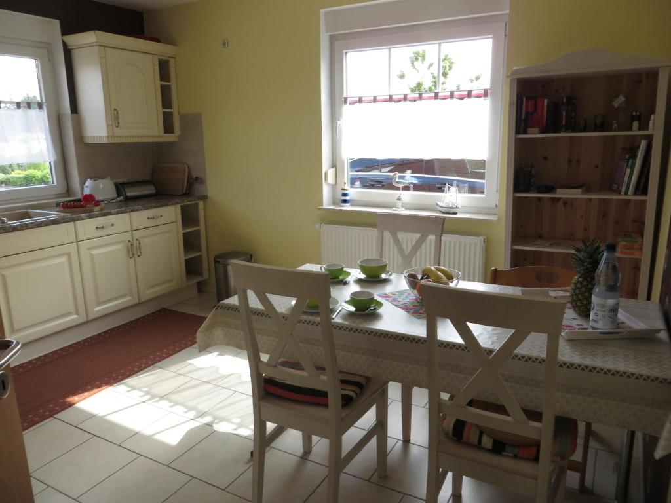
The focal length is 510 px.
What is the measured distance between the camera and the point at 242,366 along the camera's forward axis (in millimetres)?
3117

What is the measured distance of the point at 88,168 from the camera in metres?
4.04

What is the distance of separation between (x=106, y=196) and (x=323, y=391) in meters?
2.90

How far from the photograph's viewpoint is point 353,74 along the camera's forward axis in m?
3.74

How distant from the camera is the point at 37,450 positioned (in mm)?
2342

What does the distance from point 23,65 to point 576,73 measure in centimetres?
367

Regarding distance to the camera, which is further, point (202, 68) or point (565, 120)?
point (202, 68)

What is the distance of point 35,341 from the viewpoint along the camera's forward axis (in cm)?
328

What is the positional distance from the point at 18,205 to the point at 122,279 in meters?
0.87

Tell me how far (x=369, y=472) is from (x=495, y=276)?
99 centimetres

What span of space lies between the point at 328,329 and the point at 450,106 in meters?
2.31

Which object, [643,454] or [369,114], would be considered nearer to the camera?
[643,454]

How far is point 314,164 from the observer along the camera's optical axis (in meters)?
3.85

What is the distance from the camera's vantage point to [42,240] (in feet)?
10.4

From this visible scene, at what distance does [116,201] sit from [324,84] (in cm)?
186

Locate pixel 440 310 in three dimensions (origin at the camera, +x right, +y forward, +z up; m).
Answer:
(0.29, 1.40, -0.16)

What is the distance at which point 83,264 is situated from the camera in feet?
11.4

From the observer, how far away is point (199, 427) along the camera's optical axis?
2.49m

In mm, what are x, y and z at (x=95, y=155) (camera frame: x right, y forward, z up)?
(-1923, 4090, 769)

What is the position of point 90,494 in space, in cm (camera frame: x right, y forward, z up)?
(-98, 205, -97)

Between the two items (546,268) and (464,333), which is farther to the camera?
(546,268)

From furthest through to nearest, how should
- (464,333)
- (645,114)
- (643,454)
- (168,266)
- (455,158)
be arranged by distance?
(168,266) → (455,158) → (645,114) → (643,454) → (464,333)

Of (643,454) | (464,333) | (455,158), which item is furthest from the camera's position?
(455,158)
